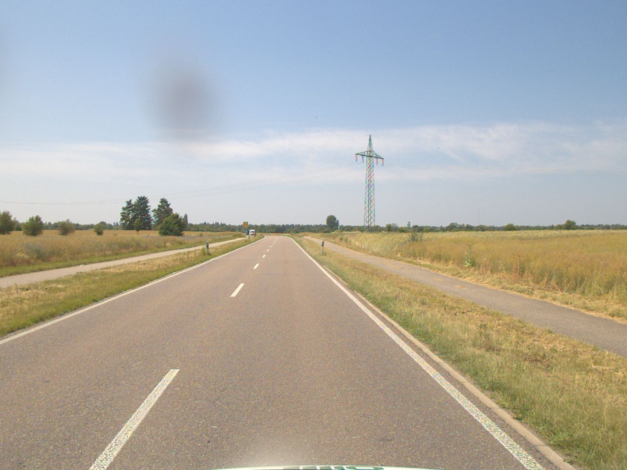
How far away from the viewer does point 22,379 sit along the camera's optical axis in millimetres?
6472

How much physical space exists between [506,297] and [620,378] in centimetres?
1187

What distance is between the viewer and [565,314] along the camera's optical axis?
1469cm

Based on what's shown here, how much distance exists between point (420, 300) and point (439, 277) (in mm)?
11625

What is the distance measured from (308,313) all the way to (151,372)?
5.41m

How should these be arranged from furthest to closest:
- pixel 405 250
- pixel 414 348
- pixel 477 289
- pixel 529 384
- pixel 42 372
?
pixel 405 250, pixel 477 289, pixel 414 348, pixel 42 372, pixel 529 384

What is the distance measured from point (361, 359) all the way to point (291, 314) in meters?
4.13

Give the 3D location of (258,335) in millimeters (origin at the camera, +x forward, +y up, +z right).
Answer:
(9383, -1427, -810)

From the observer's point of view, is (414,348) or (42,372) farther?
(414,348)

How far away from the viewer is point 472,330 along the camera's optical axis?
31.4 ft

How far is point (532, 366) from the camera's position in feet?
22.9

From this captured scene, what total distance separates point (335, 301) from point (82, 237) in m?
38.3

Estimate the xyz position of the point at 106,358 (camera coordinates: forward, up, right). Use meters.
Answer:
(7.55, -1.42, -2.48)

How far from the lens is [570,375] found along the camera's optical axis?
272 inches

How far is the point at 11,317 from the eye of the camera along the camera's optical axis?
1092 cm

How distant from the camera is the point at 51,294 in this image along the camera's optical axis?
1588 cm

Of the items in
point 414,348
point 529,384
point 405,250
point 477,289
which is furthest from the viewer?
point 405,250

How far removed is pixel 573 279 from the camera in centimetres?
2014

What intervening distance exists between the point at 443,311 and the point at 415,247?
97.0ft

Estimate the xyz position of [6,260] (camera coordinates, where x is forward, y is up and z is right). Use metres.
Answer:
(28.48, -1.11, -13.99)

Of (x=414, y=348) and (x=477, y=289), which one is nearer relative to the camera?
(x=414, y=348)

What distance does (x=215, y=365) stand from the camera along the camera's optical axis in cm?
719

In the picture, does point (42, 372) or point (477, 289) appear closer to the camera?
point (42, 372)
